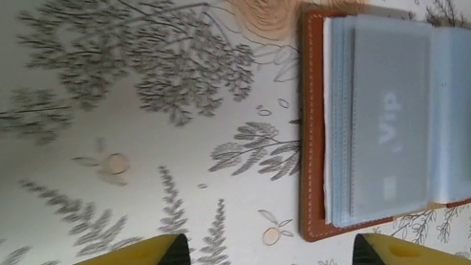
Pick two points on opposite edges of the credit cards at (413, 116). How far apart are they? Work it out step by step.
Real size: about 9.7 cm
Endpoints: (413, 21), (413, 211)
Apparent size = 211 - 21 = 190 px
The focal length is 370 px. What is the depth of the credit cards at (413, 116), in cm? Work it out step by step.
Depth = focal length * real size / apparent size = 370 * 9.7 / 190 = 18.9 cm
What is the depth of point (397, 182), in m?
0.185
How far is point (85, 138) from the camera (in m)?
0.124
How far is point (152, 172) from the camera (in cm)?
13.5
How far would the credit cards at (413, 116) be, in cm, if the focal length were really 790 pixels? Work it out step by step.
Depth = focal length * real size / apparent size = 790 * 9.7 / 190 = 40.3 cm
